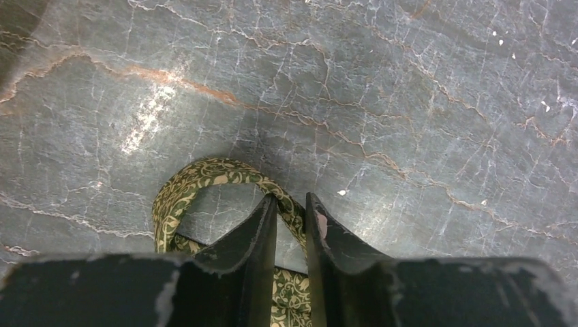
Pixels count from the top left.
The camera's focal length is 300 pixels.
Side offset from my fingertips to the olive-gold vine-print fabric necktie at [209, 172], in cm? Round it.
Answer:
Left 4 cm
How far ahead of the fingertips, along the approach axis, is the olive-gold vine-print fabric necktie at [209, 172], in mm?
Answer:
~5 mm
